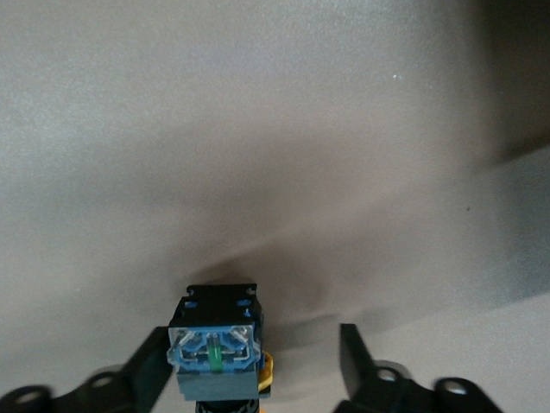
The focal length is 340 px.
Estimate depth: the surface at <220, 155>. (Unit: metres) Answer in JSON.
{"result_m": 0.131}
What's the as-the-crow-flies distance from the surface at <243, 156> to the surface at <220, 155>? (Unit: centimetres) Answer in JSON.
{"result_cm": 0.9}
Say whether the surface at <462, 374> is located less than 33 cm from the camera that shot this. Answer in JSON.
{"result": true}
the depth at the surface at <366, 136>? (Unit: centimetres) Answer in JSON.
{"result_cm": 12.9}
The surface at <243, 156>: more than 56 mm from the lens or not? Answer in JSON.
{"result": true}
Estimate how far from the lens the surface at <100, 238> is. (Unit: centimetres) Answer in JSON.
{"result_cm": 14.3}
